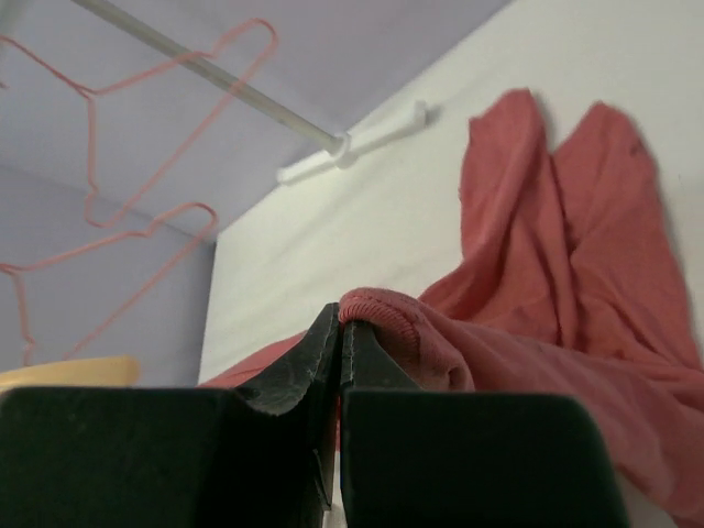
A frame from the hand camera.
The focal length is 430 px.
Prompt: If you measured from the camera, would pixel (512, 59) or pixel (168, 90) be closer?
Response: Pixel (512, 59).

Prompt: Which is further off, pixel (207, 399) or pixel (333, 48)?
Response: Pixel (333, 48).

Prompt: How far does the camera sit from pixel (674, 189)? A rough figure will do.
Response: Around 37 cm.

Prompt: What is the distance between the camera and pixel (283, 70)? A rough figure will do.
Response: Around 67 cm.

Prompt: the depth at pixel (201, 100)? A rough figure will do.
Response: Around 71 cm.

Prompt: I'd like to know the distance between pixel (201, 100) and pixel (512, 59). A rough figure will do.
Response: Around 49 cm.

